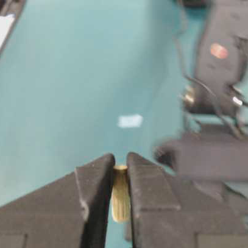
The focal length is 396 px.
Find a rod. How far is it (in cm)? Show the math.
Location: (119, 197)
Edge pixels: (119, 165), (121, 222)
Apparent size = √((121 - 119)² + (222 - 165)²) = 57 px
Actual size ≈ 2.1 cm
Depth = focal length · actual size / apparent size = 396 · 2.1 / 57 = 14.6 cm
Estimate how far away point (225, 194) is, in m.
0.348
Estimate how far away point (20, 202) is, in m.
0.097
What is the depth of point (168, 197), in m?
0.100
